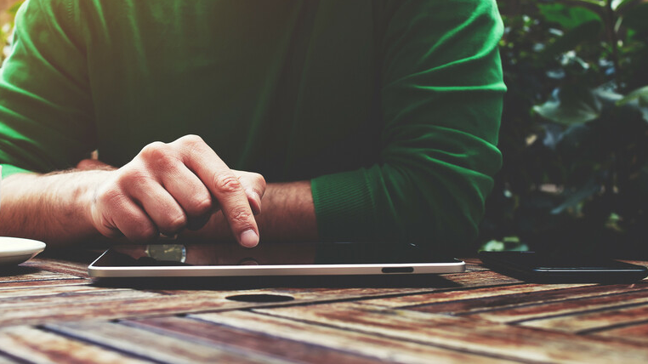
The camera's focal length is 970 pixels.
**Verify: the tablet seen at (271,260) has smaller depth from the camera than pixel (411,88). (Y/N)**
Y

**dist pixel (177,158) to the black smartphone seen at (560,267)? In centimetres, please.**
28.3

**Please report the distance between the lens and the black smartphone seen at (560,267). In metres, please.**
0.630

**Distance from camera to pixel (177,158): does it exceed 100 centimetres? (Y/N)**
N

